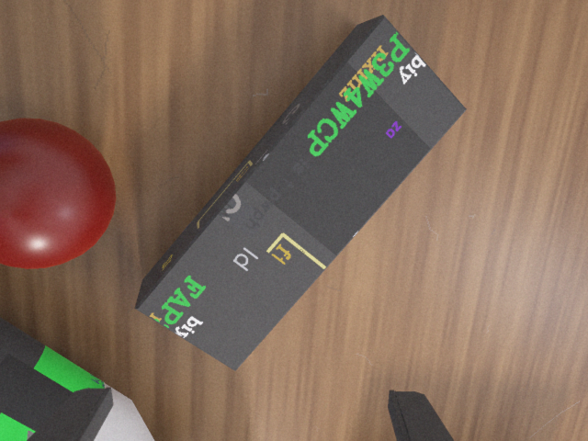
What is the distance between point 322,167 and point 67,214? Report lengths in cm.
7

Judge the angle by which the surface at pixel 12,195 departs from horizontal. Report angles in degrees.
10

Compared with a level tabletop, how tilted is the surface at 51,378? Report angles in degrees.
80

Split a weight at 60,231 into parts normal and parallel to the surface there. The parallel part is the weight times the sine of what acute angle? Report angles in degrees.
36

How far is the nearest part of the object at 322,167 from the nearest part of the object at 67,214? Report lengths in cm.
2

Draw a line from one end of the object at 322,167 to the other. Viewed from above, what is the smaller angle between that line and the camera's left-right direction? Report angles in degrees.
48

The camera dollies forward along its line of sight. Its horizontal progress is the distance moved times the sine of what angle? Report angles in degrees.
20

